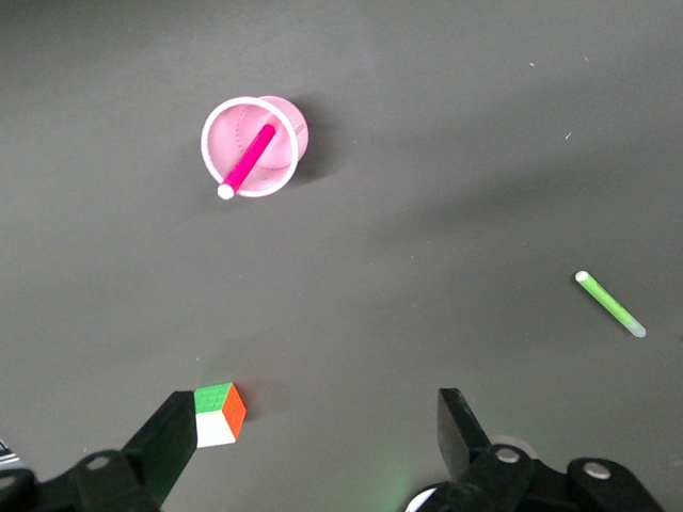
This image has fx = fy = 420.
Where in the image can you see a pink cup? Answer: (x=285, y=121)
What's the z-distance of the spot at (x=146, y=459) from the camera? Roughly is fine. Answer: I'd estimate 115 mm.
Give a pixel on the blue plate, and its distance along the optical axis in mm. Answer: I can't see the blue plate here.
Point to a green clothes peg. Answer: The camera can't see the green clothes peg from here.
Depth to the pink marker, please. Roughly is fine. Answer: Somewhere near 391 mm.
